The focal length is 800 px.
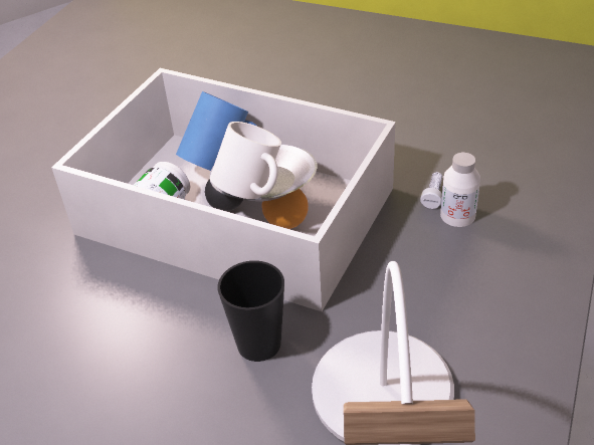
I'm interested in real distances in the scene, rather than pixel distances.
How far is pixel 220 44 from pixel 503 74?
524mm

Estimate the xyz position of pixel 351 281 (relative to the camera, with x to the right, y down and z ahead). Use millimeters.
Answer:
(71, 78, 1043)

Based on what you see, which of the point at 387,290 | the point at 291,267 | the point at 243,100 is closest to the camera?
the point at 387,290

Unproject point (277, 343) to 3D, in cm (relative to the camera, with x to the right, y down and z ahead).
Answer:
(-2.3, 14.3, 95.1)

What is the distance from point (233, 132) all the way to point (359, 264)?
0.799 feet

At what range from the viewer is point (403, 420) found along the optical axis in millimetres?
544

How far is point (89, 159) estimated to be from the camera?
1.11 m

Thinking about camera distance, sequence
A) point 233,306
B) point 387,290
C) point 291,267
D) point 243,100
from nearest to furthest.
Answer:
point 387,290 < point 233,306 < point 291,267 < point 243,100

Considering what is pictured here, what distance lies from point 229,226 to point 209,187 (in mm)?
160

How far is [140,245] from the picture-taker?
1.09 m

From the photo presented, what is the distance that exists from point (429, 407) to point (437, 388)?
35.6cm

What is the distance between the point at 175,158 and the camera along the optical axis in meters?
1.25

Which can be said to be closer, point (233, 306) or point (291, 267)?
point (233, 306)

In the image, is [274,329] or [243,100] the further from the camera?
[243,100]

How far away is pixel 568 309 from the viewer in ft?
3.23

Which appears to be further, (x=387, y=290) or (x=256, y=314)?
(x=256, y=314)

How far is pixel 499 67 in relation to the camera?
1.41 metres

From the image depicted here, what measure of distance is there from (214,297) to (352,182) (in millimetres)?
231

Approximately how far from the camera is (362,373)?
912 mm

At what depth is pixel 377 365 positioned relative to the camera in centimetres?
91.9

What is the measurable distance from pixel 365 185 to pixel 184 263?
0.856 ft

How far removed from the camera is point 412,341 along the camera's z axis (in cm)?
94.2

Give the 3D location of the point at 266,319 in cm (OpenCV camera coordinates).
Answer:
(-3.4, 10.9, 89.8)
